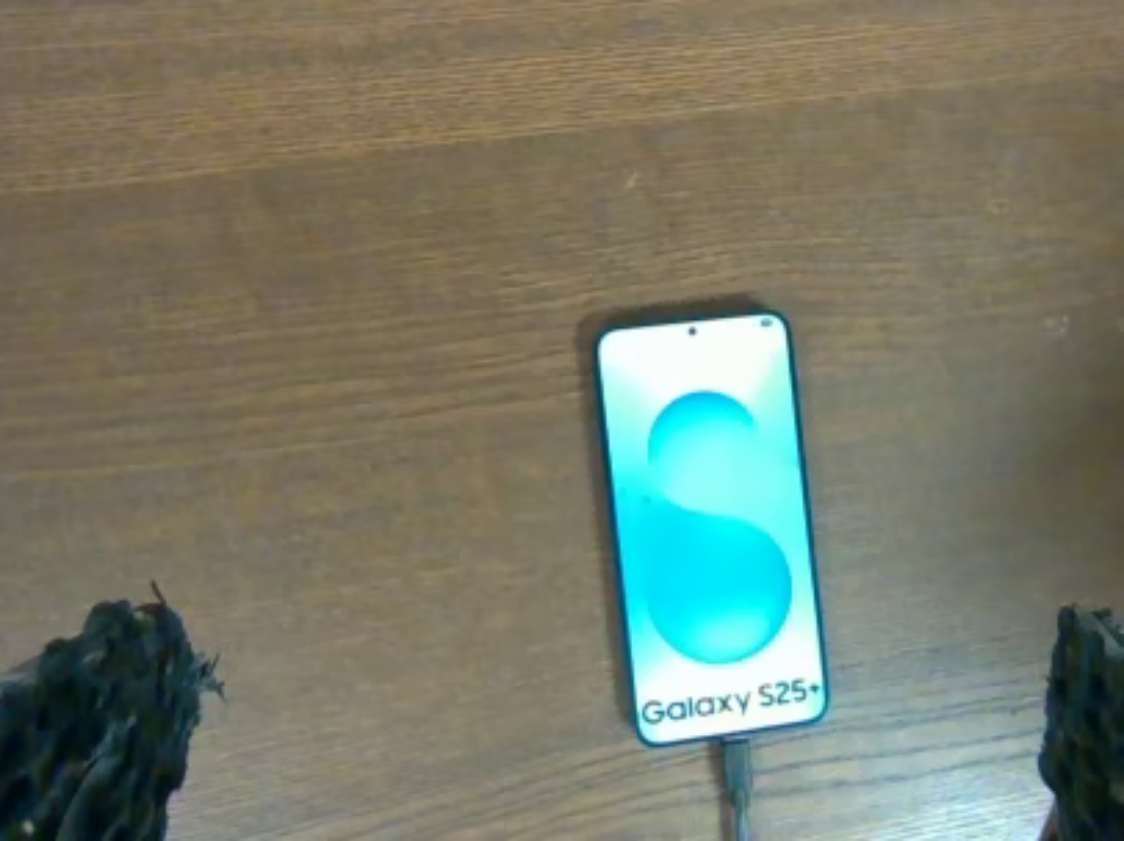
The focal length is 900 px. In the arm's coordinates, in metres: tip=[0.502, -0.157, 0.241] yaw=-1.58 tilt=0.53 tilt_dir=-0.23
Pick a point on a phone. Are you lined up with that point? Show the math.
Phone: pixel (701, 416)
Spot straight below the gripper: (551, 474)
Error right in the picture ≈ 0.055 m
Error up in the picture ≈ 0.023 m
Picture right, in the arm's axes = (cos(yaw), sin(yaw)) = (cos(-1.58), sin(-1.58)) = (-0.009, -1.000)
Picture up, in the arm's axes = (-sin(yaw), cos(yaw)) = (1.000, -0.009)
Move = error right · picture right + error up · picture up = 0.055 · (-0.009, -1.000) + 0.023 · (1.000, -0.009) = (0.023, -0.055) m
Target = tip + move = (0.502, -0.157) + (0.023, -0.055) = (0.525, -0.212) m
Distance to move = √(0.023² + (-0.055)²) = 0.060 m
Lined up (within 0.02 m)? 0.060 ≥ 0.02, so no
